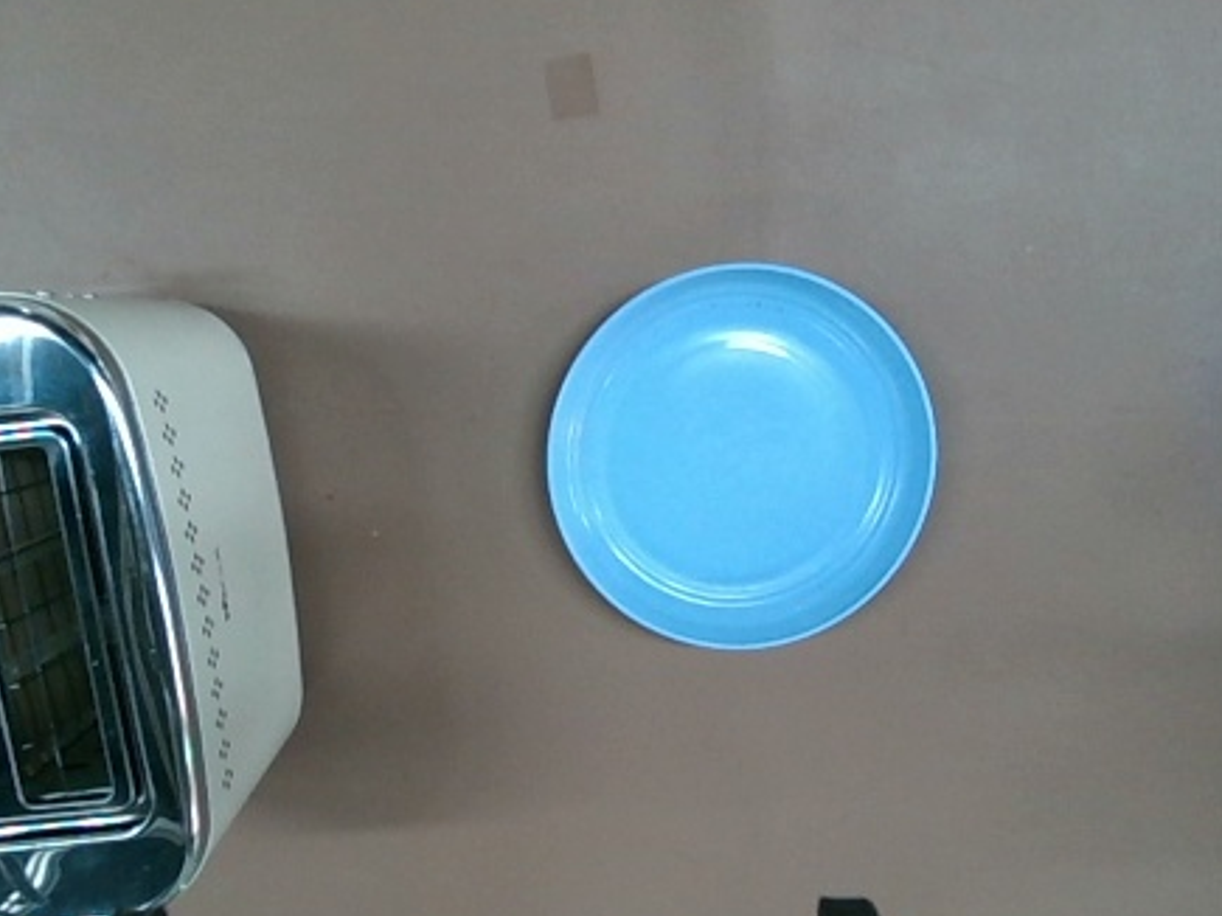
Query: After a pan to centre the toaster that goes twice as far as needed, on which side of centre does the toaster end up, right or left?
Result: Right.
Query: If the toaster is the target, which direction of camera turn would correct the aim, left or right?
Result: Left.
